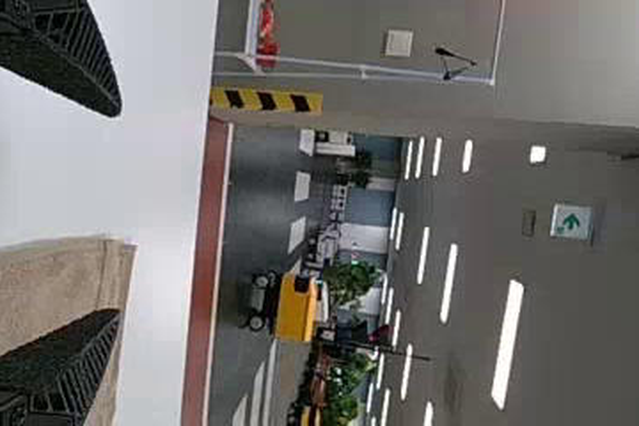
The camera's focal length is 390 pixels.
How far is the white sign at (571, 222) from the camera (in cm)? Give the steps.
True size ≈ 20.9 cm
Endpoints: (570, 236), (573, 206)
Size in pixels = √((573 − 570)² + (236 − 206)²) = 30 px
Distance from the camera = focal length × true size ÷ size in pixels = 390 × 20.9 ÷ 30 = 271.7 cm
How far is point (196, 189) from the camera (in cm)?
55.5
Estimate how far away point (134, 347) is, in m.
0.435
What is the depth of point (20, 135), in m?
0.257
